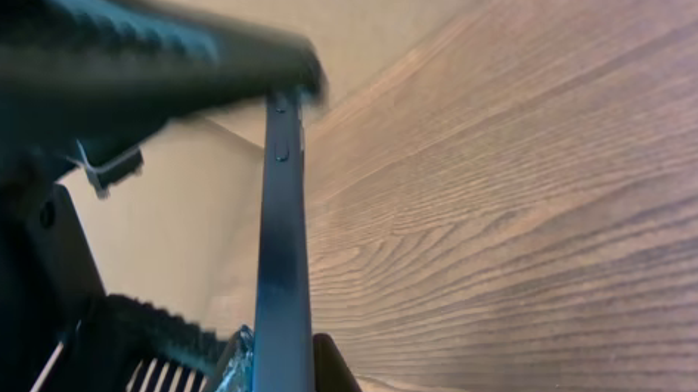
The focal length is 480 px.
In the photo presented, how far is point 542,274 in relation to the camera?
11.71 inches

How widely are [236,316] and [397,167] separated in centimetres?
36.3

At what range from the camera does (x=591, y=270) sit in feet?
0.90

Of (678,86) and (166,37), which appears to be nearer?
(166,37)

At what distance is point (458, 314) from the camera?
0.34m

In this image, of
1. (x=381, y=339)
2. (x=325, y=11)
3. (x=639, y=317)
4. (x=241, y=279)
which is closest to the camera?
(x=639, y=317)

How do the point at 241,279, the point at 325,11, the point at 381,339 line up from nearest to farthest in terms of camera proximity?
1. the point at 381,339
2. the point at 325,11
3. the point at 241,279

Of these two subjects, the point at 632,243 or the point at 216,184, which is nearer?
the point at 632,243

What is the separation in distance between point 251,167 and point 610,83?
76.5cm

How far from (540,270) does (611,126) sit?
9.6 centimetres

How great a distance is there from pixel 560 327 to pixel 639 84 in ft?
0.49

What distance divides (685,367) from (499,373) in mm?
96

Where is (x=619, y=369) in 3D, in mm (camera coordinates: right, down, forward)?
(125, 81, 241)

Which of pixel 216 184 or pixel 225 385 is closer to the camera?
pixel 225 385

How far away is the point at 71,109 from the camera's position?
6.1 centimetres

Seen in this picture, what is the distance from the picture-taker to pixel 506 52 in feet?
1.38

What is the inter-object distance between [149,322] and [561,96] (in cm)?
30.6

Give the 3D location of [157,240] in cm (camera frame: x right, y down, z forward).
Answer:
(-33.5, 7.9, 80.4)

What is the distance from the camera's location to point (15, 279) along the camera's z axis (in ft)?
0.40

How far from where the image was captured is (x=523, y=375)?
28.0 centimetres

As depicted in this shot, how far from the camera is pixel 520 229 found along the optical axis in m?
0.33

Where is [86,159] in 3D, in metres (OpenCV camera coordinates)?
(-0.090, -0.012, 0.154)

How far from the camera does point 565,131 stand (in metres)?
0.33
